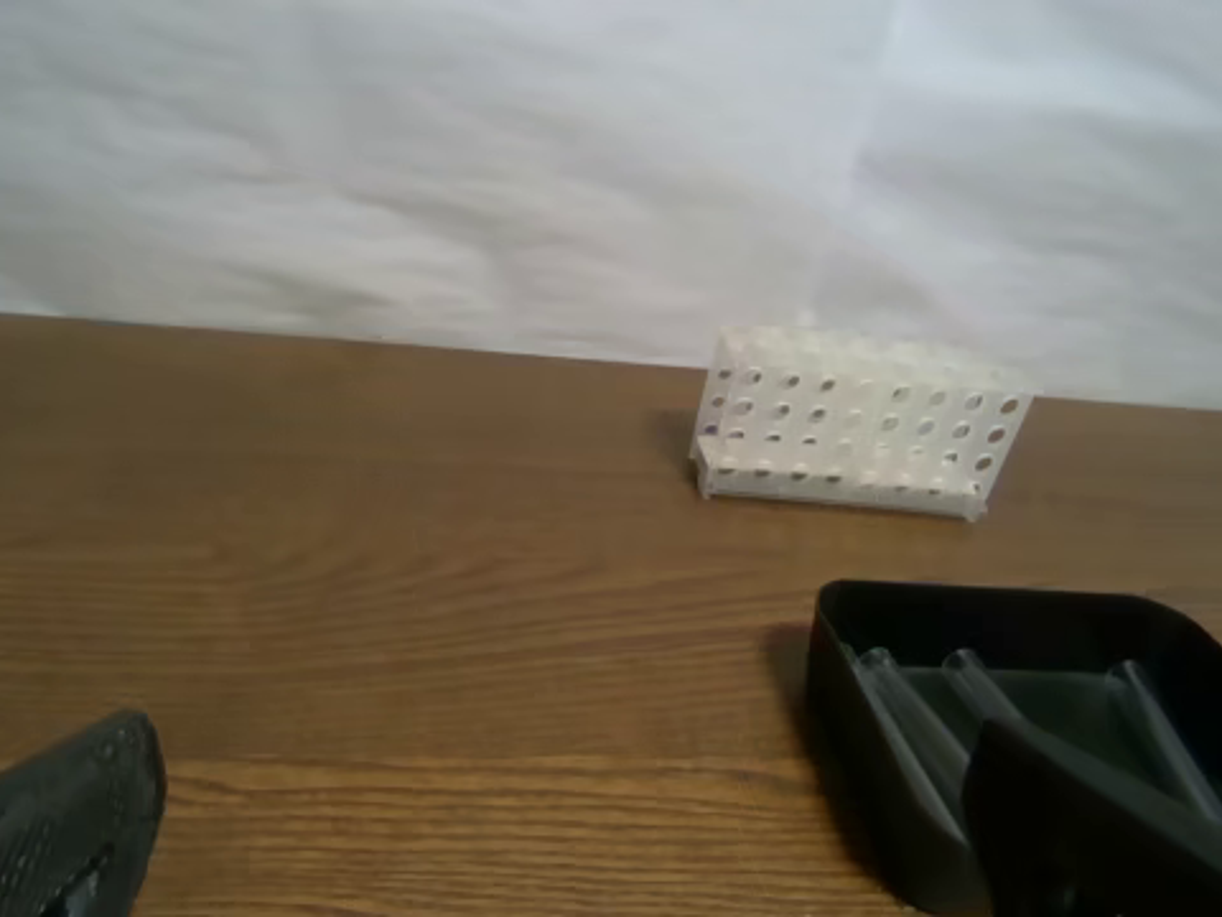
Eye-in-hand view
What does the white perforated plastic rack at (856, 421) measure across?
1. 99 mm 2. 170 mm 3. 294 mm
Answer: 1
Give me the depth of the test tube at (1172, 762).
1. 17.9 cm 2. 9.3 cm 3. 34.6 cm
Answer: 3
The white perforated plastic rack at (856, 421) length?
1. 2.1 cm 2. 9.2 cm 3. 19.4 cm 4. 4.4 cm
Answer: 3
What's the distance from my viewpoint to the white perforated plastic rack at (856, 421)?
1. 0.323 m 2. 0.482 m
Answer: 2
